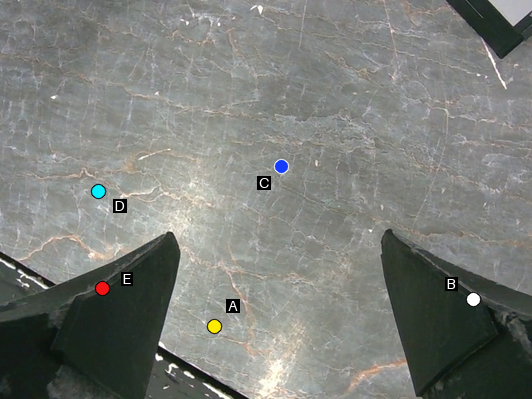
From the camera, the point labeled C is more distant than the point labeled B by 0.261 m.
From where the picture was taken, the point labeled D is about 0.358 m away.
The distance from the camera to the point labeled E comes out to 0.090 m.
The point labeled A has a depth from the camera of 0.341 m.
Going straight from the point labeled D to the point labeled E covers 0.296 m.
